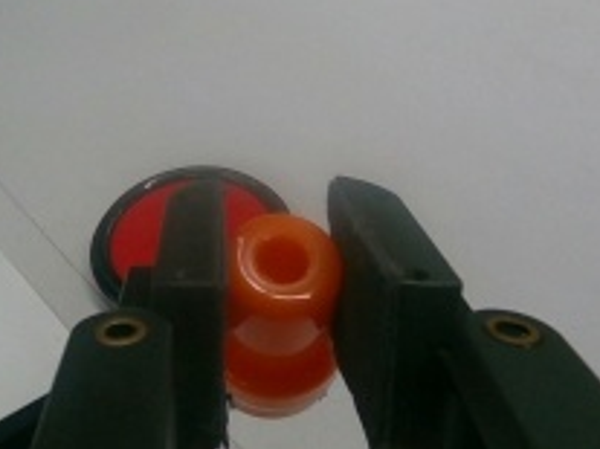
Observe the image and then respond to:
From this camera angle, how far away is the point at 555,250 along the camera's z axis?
0.724ft

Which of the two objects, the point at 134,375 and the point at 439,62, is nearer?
the point at 134,375

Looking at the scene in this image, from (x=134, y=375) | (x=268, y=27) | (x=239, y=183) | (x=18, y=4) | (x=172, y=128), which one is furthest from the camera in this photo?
(x=18, y=4)

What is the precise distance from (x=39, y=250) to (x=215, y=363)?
0.175 metres

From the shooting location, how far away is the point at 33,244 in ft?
0.743

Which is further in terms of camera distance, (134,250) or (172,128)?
(172,128)

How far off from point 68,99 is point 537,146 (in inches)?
8.13

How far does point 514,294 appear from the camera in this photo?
0.685 feet

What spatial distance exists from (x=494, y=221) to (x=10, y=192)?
18.7 centimetres

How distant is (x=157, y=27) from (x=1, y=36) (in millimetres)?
90

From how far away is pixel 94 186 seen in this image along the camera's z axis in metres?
0.247

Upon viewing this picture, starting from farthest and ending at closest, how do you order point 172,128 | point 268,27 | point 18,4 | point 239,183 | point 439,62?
1. point 18,4
2. point 268,27
3. point 439,62
4. point 172,128
5. point 239,183

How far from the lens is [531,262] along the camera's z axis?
0.217m

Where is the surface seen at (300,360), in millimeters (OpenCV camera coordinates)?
(0, 20, 95)

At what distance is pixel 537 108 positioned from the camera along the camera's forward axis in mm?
272

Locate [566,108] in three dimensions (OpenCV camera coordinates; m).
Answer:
(0.108, -0.048, 0.271)

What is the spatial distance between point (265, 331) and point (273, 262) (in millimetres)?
10

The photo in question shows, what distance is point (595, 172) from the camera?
0.245m

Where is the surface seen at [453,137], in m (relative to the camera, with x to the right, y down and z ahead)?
(0.061, -0.035, 0.261)

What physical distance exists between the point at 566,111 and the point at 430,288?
0.223 m

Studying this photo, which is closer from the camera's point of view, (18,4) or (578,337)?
(578,337)

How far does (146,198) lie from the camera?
8.82 inches

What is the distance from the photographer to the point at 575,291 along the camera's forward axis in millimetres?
209
